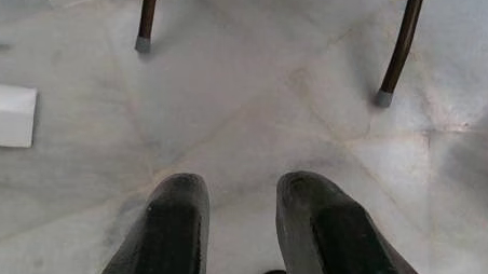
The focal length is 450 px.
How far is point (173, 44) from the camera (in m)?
0.766
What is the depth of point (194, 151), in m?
0.719
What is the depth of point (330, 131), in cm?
71.7
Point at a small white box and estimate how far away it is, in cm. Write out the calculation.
Location: (7, 113)
Endpoints: (3, 146), (9, 85)
Size in the image = √((9 − 3)² + (146 − 85)²) = 61 px
True size ≈ 10.7 cm
Distance = focal length × true size / size in the image = 450 × 10.7 / 61 = 78.9 cm
